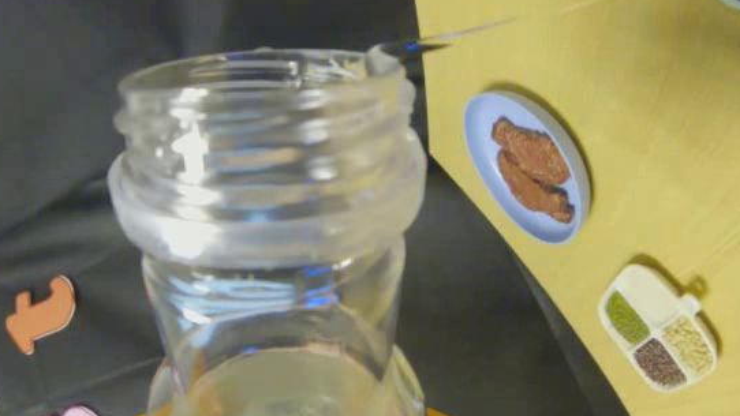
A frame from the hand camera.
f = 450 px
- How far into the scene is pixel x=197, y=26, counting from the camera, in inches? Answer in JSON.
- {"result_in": 32.8}
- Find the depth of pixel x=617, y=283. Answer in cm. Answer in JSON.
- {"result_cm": 42.3}
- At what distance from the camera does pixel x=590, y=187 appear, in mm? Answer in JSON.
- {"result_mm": 418}
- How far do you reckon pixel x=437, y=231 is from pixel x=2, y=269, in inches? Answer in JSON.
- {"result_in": 51.6}
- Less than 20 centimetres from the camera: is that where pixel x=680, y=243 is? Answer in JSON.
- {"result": false}
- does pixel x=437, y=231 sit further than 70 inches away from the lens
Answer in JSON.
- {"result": false}
